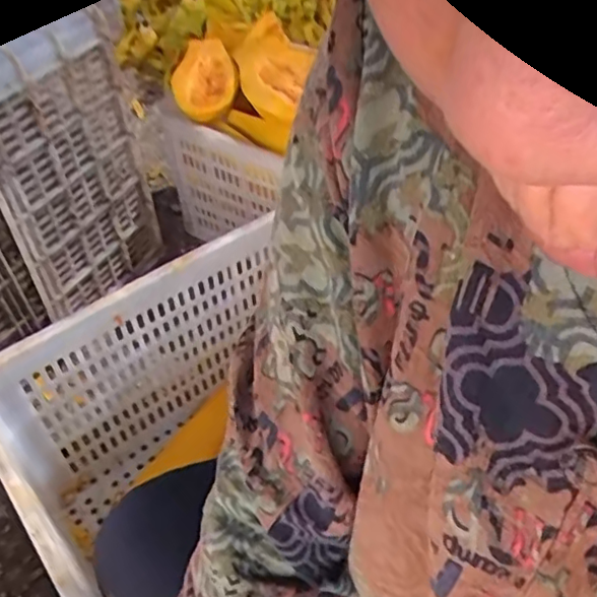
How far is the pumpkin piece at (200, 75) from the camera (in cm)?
119.9
